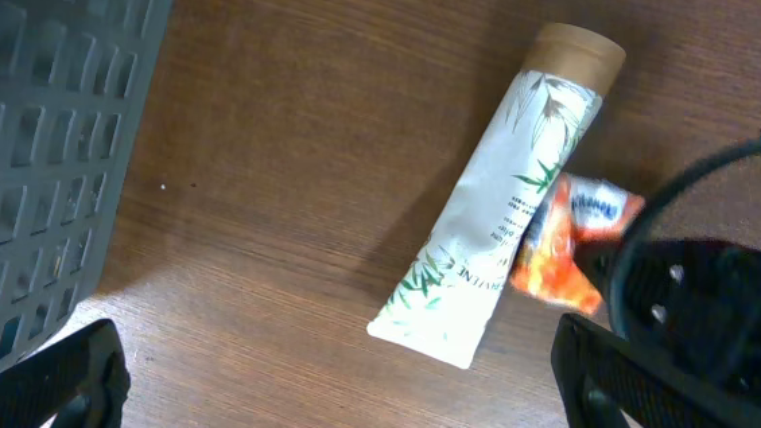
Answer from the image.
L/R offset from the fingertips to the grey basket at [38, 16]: left: 12.0 centimetres
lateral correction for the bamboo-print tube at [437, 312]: right: 5.9 centimetres
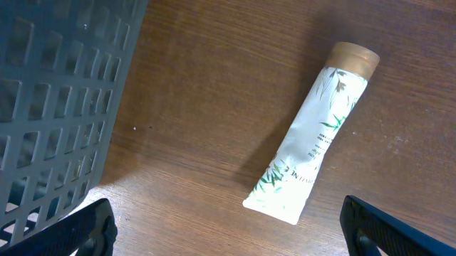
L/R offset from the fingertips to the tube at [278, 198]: right: 5.7 centimetres
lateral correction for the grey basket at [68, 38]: left: 12.0 centimetres
